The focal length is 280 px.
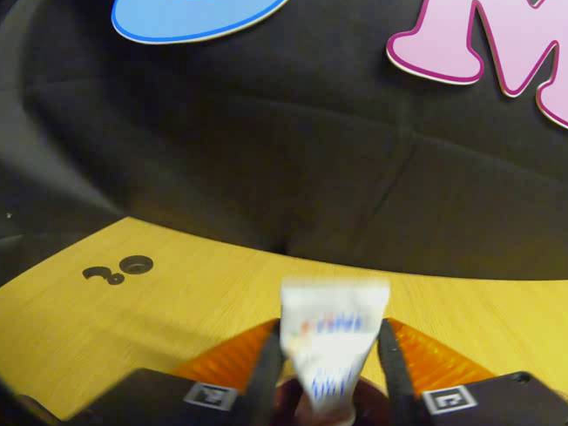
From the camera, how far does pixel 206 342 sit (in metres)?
0.257

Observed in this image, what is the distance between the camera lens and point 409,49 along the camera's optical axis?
226 millimetres

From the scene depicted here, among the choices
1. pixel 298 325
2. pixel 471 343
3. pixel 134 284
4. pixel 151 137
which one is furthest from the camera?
pixel 151 137

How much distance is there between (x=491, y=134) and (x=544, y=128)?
0.291ft

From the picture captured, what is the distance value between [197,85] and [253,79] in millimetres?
77

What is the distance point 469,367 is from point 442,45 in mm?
324

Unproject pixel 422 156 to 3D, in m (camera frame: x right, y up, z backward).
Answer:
(0.162, 0.076, -0.293)

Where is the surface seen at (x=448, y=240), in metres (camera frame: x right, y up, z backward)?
(0.230, -0.048, -0.345)

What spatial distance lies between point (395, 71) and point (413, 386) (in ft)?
1.013

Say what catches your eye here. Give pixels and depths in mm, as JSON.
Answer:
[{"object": "tube", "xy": [331, 350], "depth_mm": 113}]

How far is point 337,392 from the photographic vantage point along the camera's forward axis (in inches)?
3.95

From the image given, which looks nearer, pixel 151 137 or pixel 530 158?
pixel 530 158

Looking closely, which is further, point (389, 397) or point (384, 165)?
point (384, 165)

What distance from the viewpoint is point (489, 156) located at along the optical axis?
0.267 metres

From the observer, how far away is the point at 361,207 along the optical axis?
352mm

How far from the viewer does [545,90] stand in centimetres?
19.5

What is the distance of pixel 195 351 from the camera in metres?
0.243

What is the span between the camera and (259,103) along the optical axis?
0.305m
